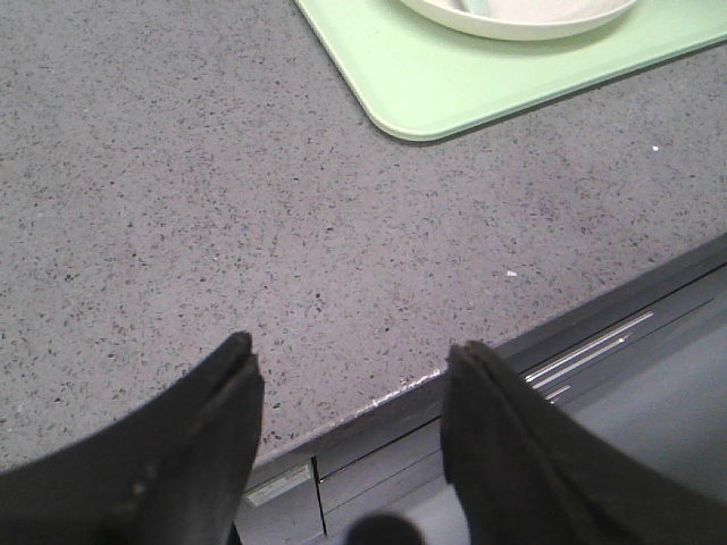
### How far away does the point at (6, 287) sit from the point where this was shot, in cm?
28.4cm

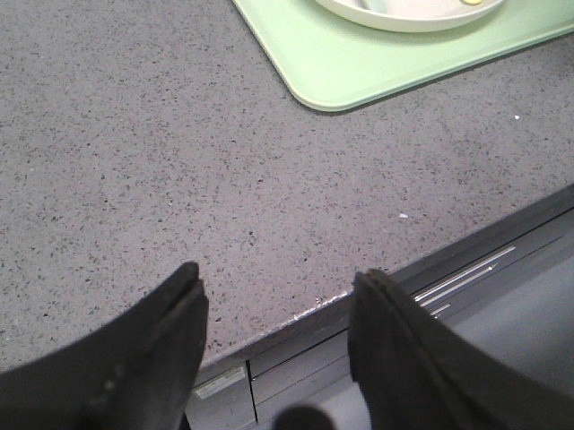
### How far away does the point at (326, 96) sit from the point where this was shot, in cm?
35.1cm

